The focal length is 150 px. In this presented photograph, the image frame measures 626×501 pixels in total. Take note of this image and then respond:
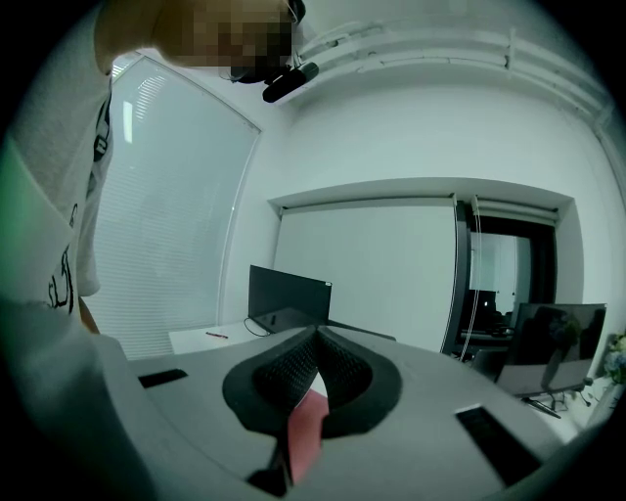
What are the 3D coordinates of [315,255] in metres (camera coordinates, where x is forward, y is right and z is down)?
(1.081, -0.001, 0.042)

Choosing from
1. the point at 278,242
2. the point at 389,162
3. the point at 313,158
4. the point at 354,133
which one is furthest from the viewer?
the point at 278,242

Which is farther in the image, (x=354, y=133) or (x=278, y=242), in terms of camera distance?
(x=278, y=242)

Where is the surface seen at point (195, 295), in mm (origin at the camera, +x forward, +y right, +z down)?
(844, -844, 315)

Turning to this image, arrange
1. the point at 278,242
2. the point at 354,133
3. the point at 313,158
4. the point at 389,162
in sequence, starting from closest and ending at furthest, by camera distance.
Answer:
1. the point at 389,162
2. the point at 354,133
3. the point at 313,158
4. the point at 278,242

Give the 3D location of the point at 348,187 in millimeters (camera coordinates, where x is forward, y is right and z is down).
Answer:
(890, 212, -402)

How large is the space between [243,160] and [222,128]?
32.4cm

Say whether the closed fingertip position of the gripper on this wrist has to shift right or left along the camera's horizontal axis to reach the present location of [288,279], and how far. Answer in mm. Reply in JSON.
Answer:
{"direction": "left", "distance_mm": 128}

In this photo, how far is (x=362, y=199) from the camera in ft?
3.174

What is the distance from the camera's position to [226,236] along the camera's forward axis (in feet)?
3.385

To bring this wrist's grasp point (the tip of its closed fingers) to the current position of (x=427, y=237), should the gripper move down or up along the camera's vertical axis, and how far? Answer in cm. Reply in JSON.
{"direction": "up", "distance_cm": 12.6}

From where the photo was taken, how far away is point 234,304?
42.43 inches

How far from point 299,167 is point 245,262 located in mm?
914

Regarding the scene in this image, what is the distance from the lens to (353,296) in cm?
88.9

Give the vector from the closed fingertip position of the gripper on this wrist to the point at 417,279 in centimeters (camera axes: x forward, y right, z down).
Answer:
(61.0, 57.0, 10.9)

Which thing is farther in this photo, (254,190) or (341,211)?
(254,190)

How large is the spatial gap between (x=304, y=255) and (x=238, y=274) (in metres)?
0.565

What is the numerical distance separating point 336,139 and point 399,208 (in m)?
0.734

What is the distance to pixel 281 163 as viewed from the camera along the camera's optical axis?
1301 mm

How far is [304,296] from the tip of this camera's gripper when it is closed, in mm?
559

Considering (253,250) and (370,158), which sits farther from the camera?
(253,250)

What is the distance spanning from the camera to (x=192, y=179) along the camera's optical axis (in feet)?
2.549

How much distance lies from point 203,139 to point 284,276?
1.156 meters

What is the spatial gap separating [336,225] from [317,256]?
0.266m

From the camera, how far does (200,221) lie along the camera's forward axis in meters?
0.861

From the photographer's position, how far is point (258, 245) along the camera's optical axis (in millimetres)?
1245

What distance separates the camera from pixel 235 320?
42.34 inches
